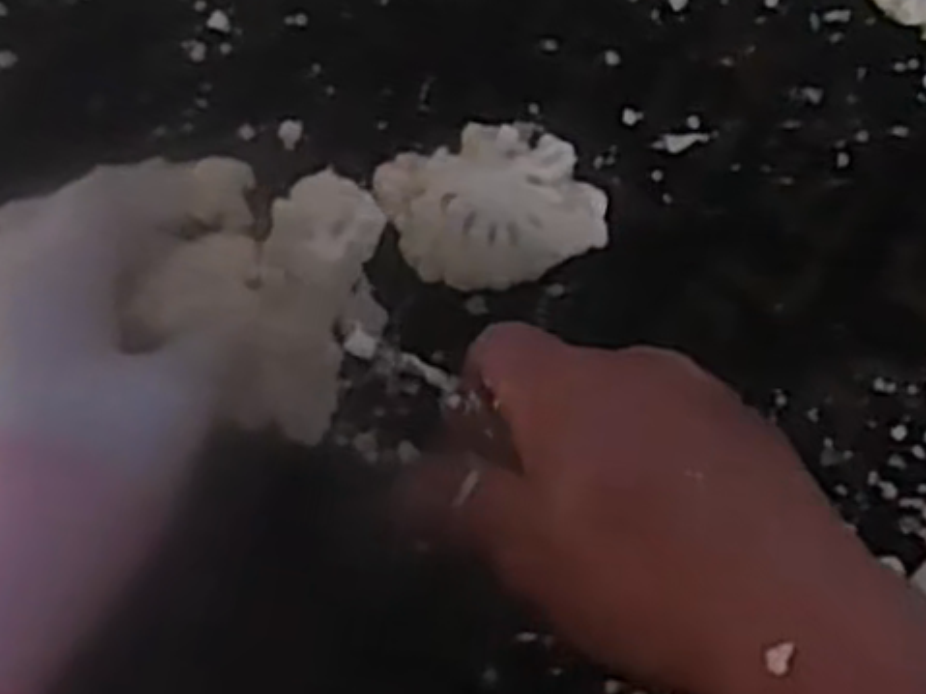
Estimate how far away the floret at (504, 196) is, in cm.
43.4
